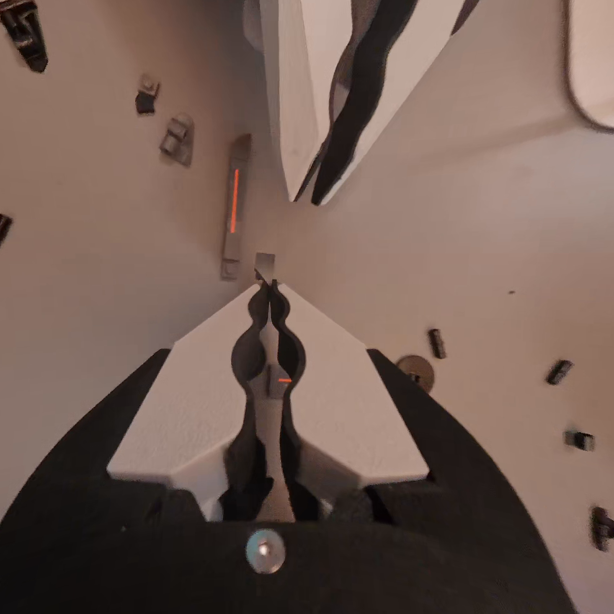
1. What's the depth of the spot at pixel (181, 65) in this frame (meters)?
0.160 meters.
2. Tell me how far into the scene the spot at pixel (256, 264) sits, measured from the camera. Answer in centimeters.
15.7 centimeters.
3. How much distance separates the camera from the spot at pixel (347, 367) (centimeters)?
9.0 centimeters.
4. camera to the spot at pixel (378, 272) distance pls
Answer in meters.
0.186 meters.
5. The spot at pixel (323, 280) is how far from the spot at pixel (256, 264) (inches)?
1.5 inches.
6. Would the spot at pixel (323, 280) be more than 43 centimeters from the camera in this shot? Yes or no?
No.
